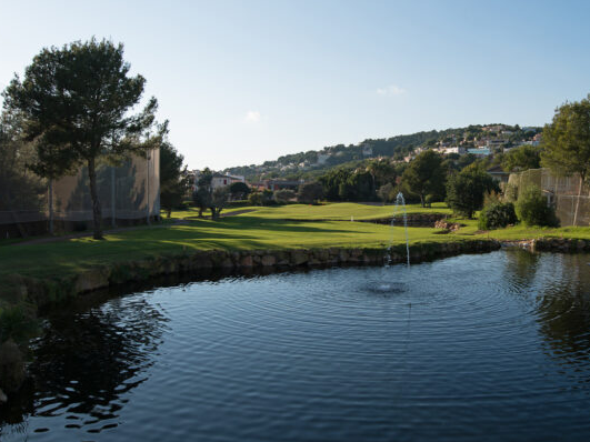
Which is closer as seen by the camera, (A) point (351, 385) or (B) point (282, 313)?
(A) point (351, 385)

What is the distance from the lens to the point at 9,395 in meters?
9.06

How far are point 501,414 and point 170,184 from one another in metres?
46.1

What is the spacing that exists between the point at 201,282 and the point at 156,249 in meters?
4.39

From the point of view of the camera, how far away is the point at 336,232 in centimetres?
3015

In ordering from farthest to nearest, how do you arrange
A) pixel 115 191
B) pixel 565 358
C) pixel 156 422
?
pixel 115 191 > pixel 565 358 > pixel 156 422

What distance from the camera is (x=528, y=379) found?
8726 millimetres

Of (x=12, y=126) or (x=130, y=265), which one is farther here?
(x=12, y=126)

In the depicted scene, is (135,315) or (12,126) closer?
(135,315)

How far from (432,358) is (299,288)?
750cm

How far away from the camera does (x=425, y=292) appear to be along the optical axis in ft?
52.3

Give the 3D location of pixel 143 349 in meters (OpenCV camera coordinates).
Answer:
(-2.88, 2.50, 11.23)

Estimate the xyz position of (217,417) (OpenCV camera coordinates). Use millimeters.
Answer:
(-1018, 2691, 7798)

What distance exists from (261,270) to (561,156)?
81.8 ft

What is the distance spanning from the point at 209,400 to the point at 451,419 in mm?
3565

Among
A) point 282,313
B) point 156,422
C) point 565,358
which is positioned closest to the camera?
point 156,422

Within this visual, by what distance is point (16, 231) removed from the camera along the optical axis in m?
26.3

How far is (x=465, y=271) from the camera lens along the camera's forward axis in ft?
65.8

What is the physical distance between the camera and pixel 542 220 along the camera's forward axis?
33397mm

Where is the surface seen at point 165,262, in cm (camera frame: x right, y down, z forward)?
(-457, 147, 2044)

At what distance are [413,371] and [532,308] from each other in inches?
247

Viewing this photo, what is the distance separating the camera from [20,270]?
15.8 meters

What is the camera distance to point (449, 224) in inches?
1543
